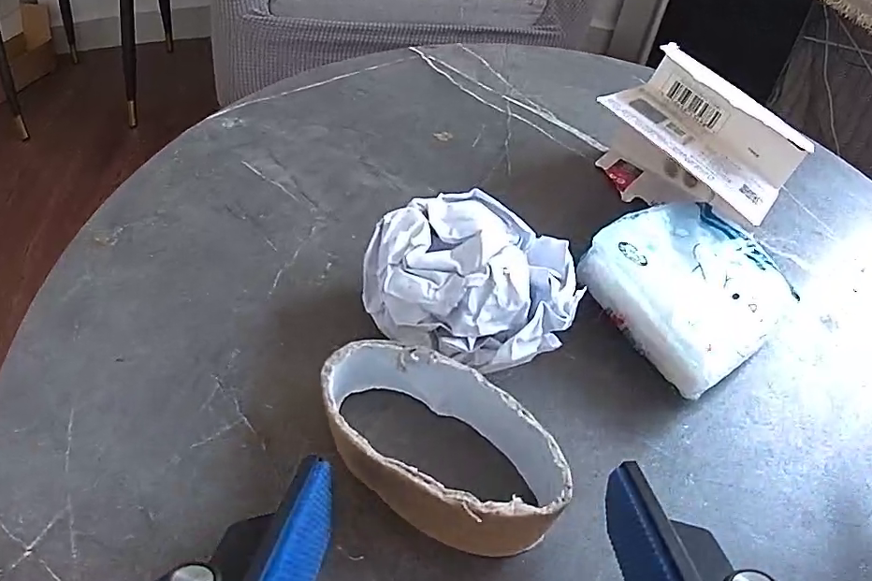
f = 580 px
Input: Is the crumpled paper ball narrow enough to be grasped by fingers that can open only to 7cm?
(A) Yes (B) No
Output: A
Input: Someone wants to drag the tissue pack to the crumpled paper ball. Do they drag it right or left in the picture?
(A) right (B) left
Output: B
Input: In camera terms, the target is the crumpled paper ball at pixel (472,280): what left/right, up/down and forward/back move should the opened white carton at pixel (706,139) make to get there?
(A) right by 9.5cm, up by 6.4cm and back by 7.6cm (B) left by 9.5cm, up by 6.4cm and back by 7.6cm (C) left by 9.5cm, down by 6.4cm and back by 7.6cm (D) right by 9.5cm, down by 6.4cm and back by 7.6cm
Output: C
